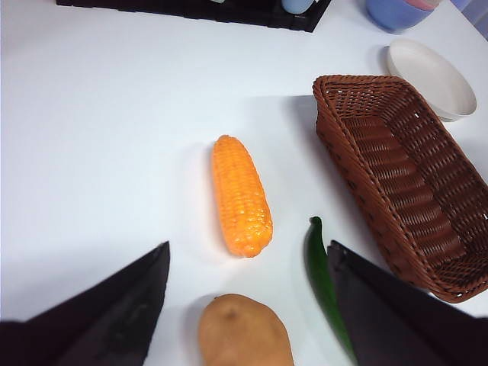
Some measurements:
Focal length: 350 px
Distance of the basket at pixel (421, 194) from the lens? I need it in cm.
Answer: Approximately 44.4 centimetres.
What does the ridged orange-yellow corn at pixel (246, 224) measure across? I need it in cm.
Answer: Approximately 4.6 centimetres.
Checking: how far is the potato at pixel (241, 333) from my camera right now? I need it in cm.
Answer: Approximately 25.0 centimetres.
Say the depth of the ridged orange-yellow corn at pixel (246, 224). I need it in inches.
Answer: Approximately 12.0 inches.
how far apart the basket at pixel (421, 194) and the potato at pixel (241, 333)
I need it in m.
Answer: Approximately 0.311 metres.
